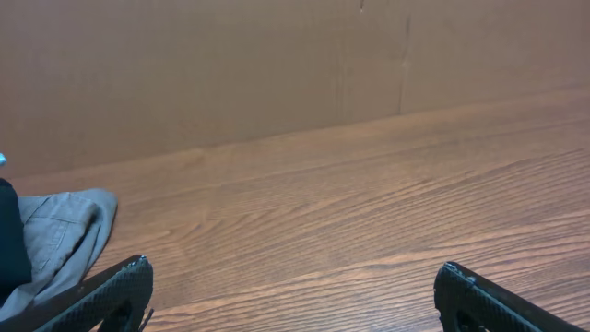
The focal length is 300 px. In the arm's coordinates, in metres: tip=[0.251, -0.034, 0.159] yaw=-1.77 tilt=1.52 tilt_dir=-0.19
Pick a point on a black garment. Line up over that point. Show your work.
Black garment: at (15, 263)
Going straight down, the gripper lands: below the image
Offset right in the image ≈ -0.260 m
Offset up in the image ≈ 0.123 m
Image right, in the arm's axes = (cos(yaw), sin(yaw)) = (cos(-1.77), sin(-1.77)) = (-0.198, -0.980)
Image up, in the arm's axes = (-sin(yaw), cos(yaw)) = (0.980, -0.198)
Move = offset right * image right + offset up * image up = -0.260 * (-0.198, -0.980) + 0.123 * (0.980, -0.198) = (0.172, 0.230) m
Goal = tip + move = (0.251, -0.034) + (0.172, 0.230) = (0.423, 0.196) m
Length of the move = sqrt(0.172^2 + 0.230^2) = 0.287 m
Lined up already (within 0.02 m)? 0.287 >= 0.02, so no
